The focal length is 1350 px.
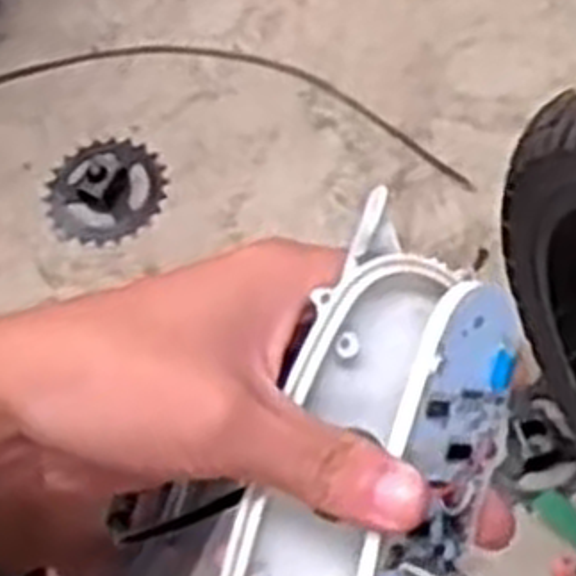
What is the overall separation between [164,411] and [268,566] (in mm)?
57

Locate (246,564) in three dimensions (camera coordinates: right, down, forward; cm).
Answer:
(-1.1, 7.5, 38.1)

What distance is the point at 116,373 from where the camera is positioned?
36.6cm

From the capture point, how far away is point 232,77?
104.3 cm

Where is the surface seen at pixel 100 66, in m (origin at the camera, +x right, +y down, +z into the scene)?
(-0.144, -0.172, 1.062)

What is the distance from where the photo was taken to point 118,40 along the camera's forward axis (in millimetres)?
1072

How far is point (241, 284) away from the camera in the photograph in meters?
0.383

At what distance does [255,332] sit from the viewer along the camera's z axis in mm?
381

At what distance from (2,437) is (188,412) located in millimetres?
57

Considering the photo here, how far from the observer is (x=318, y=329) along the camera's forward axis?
1.250 ft

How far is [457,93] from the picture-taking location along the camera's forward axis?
101.8 cm

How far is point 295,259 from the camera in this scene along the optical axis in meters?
0.388

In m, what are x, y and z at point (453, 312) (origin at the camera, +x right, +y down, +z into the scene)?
(0.045, 0.007, 0.370)

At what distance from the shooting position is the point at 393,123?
3.296 ft
